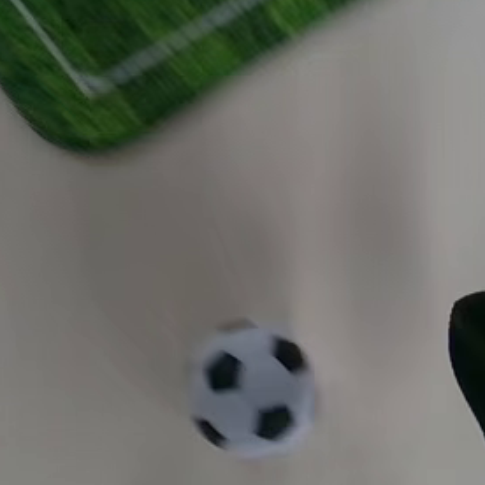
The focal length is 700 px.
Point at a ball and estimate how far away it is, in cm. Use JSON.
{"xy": [250, 387], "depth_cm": 12.6}
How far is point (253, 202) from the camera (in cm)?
14.4
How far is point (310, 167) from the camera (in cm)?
14.7
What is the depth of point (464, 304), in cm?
9.9
